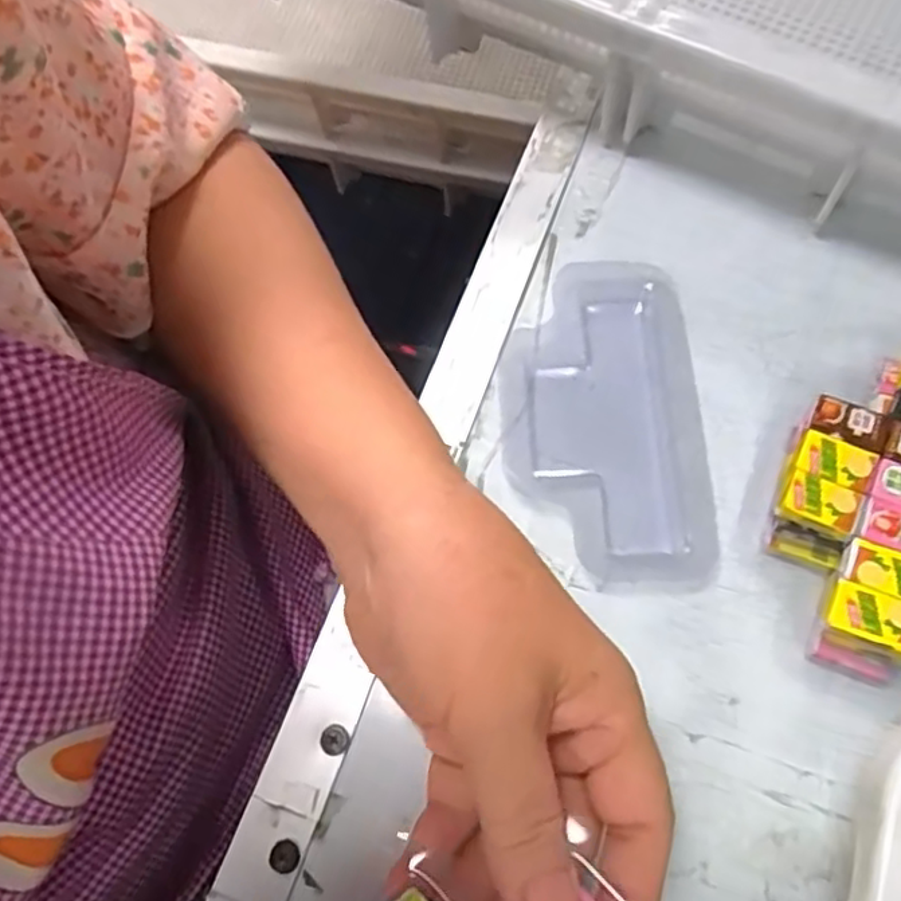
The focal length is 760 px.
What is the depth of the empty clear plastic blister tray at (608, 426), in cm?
30.1
